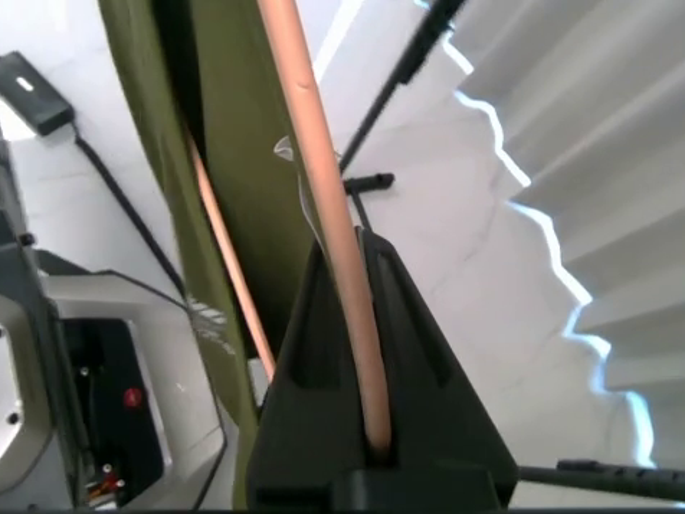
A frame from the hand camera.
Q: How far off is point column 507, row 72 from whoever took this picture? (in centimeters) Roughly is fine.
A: 144 cm
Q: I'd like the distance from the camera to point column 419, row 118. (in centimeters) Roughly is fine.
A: 146 cm
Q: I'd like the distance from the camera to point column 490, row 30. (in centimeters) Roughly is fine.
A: 149 cm
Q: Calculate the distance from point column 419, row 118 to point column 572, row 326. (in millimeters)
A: 761 mm
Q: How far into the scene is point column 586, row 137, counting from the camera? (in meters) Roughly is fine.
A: 1.29 m
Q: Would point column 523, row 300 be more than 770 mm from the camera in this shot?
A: yes
